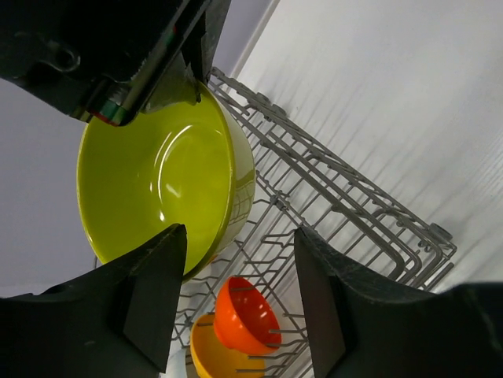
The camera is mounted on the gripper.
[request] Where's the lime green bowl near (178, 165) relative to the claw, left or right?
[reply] left
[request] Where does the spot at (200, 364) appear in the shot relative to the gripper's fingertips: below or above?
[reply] below
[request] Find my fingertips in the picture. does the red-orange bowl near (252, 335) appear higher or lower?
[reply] lower
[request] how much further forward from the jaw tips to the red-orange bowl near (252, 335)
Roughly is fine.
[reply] 2 centimetres
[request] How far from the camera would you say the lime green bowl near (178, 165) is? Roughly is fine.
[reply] 20 centimetres
